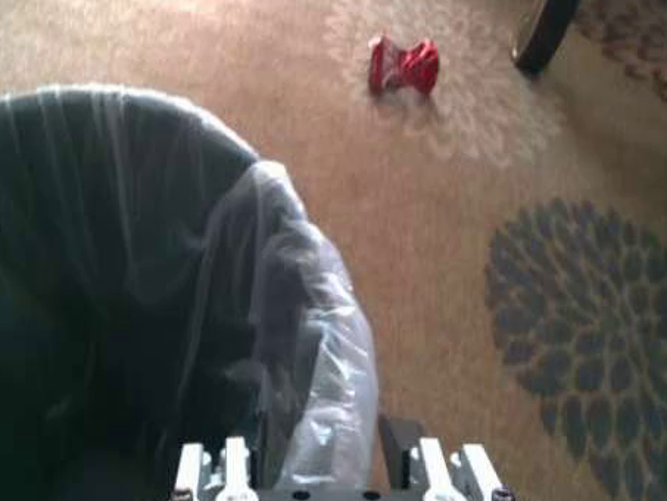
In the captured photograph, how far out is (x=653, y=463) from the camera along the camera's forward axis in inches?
20.03

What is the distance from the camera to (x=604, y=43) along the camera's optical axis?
3.425 ft

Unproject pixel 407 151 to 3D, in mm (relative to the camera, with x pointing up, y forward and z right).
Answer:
(107, 714, 105)

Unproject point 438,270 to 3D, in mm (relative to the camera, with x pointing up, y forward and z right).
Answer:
(-19, 597, 126)

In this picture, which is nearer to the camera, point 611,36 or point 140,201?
point 140,201

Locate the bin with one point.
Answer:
(75, 345)

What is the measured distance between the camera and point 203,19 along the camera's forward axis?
801 millimetres

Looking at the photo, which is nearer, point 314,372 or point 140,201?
point 314,372

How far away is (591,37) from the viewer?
1.05 meters

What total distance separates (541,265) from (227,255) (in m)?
0.51

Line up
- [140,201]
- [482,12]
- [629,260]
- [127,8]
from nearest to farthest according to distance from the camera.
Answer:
[140,201] < [629,260] < [127,8] < [482,12]

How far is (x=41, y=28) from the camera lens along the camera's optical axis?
27.78 inches

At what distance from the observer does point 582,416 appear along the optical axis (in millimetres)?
523

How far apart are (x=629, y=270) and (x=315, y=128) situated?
0.45 m

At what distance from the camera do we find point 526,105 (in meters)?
0.85

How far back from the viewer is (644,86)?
3.187 feet

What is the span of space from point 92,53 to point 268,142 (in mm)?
288

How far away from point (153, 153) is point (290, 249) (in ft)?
0.28
